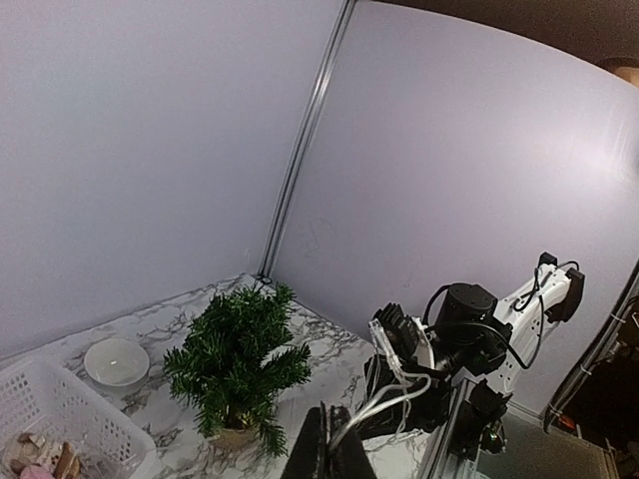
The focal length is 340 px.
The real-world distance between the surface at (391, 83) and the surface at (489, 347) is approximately 744 millimeters.
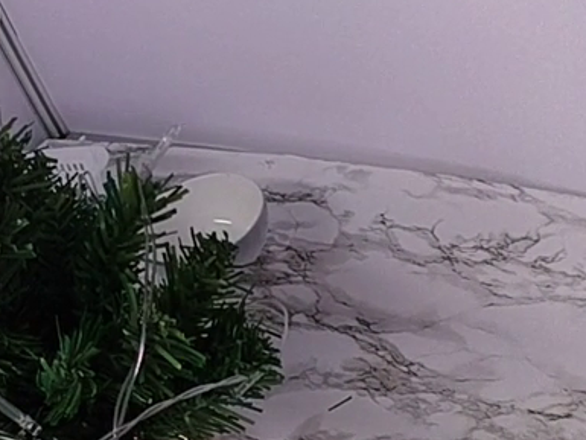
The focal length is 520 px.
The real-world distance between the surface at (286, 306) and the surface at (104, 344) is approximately 270 millimeters.
